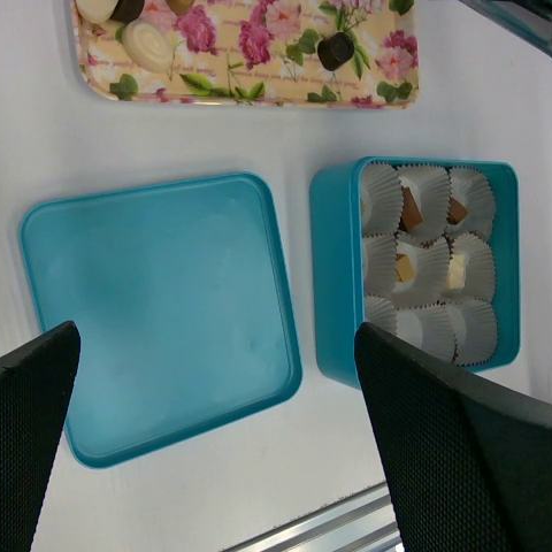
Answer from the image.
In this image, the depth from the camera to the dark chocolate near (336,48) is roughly 0.364 metres.
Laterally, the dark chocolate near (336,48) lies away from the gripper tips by 0.095 metres right.
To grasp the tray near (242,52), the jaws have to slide right.
